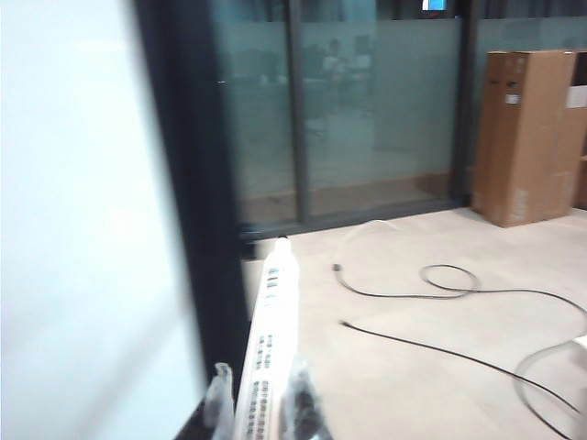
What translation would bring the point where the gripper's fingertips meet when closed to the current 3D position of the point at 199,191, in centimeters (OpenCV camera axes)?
(-3.9, -5.1, 10.7)

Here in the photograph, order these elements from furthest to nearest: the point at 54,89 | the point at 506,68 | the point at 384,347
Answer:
1. the point at 506,68
2. the point at 384,347
3. the point at 54,89

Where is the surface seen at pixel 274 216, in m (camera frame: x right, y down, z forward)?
(-0.144, -0.012, 2.493)

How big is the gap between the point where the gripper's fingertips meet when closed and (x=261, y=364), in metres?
0.015

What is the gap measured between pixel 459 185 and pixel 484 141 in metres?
0.347

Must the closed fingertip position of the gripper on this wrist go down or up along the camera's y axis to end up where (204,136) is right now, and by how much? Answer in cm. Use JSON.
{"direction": "up", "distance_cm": 7.5}

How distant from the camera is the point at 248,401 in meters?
0.098

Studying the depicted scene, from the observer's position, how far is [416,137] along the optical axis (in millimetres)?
2693

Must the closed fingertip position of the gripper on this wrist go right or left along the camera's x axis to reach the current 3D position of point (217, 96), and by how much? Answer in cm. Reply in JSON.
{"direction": "left", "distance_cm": 2.8}

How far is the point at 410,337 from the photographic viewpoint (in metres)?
1.597

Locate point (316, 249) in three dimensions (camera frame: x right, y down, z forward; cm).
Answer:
(10.2, 17.5, 234.4)

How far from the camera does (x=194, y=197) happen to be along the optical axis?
0.205 metres

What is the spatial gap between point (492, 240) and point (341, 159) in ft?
3.299

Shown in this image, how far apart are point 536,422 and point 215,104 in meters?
1.409

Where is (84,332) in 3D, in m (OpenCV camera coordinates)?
(-0.112, 0.059, 0.219)

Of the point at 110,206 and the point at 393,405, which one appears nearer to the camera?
the point at 110,206

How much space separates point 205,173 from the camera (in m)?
0.199

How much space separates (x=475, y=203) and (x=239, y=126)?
5.573 ft

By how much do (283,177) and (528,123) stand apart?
1.459m

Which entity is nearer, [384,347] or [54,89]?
[54,89]

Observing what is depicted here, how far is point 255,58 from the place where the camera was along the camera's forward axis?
7.071ft

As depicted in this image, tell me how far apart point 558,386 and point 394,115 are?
5.669 ft

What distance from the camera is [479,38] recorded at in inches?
100.24

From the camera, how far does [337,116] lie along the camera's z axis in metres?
2.442

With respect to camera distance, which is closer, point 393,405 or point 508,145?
point 393,405

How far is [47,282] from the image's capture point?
20.5cm

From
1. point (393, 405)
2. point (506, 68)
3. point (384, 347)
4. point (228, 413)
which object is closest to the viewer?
point (228, 413)
